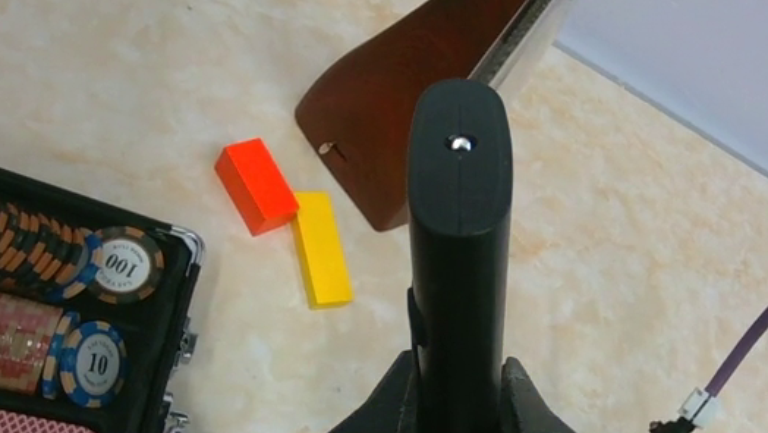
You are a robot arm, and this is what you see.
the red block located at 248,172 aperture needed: 3 cm
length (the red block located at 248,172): 6 cm
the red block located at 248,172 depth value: 37 cm
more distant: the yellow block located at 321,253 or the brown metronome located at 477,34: the yellow block
